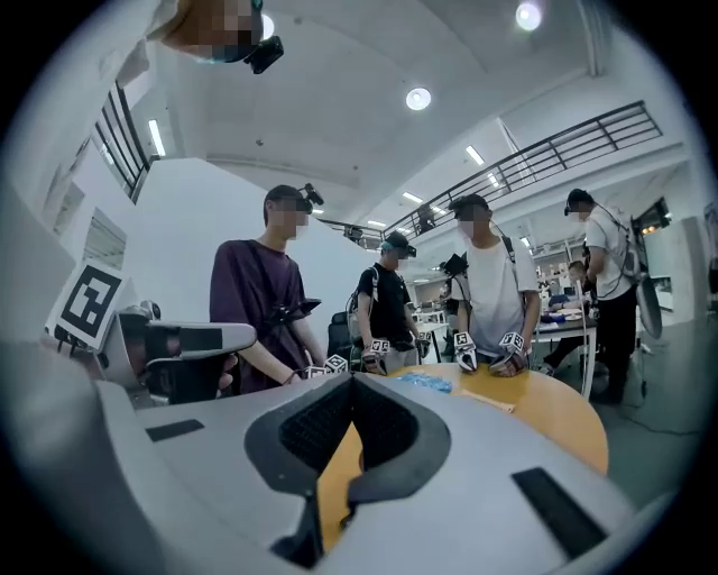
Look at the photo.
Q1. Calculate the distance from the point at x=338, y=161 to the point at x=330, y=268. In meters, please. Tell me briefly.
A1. The straight-line distance between the point at x=338, y=161 and the point at x=330, y=268 is 3.55 meters.

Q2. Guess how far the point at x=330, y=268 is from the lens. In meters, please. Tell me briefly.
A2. Seen from the camera, the point at x=330, y=268 lies at a depth of 2.33 meters.

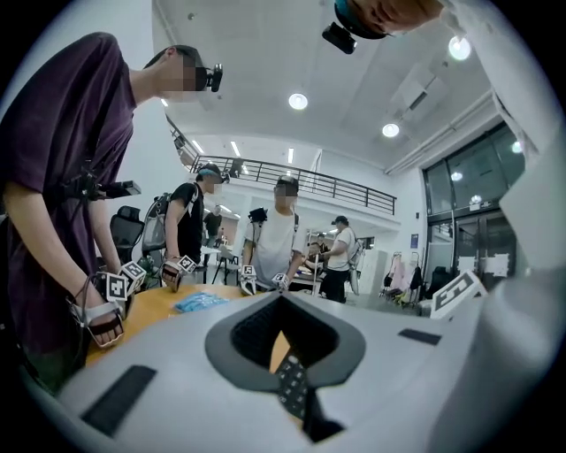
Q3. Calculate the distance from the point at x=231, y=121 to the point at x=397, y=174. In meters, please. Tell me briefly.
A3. The straight-line distance between the point at x=231, y=121 and the point at x=397, y=174 is 6.75 meters.

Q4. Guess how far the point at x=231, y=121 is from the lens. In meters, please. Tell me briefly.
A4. Seen from the camera, the point at x=231, y=121 lies at a depth of 3.77 meters.

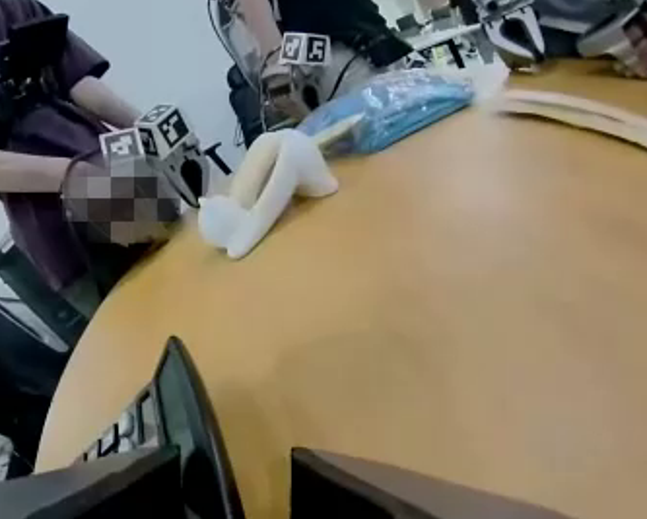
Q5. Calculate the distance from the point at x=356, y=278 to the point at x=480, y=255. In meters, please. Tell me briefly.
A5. The straight-line distance between the point at x=356, y=278 and the point at x=480, y=255 is 0.07 meters.

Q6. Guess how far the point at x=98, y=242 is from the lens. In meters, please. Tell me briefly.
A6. Seen from the camera, the point at x=98, y=242 lies at a depth of 0.38 meters.

